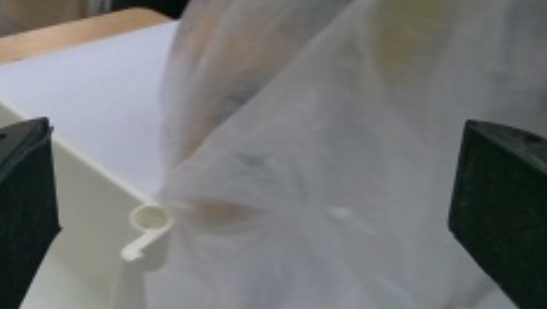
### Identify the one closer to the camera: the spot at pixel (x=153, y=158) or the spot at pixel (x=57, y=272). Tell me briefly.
The spot at pixel (x=57, y=272), I think.

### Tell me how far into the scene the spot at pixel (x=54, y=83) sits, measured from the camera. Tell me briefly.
Around 45.6 cm.

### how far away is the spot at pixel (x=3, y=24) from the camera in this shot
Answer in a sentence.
That's 211.3 cm.

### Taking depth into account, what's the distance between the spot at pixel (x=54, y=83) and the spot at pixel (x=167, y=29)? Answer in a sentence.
It comes to 19.0 cm.

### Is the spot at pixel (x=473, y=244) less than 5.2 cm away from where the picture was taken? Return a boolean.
false

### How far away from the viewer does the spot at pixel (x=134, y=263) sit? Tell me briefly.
Maybe 20.0 cm.

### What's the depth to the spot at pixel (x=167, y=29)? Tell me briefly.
60.7 cm.

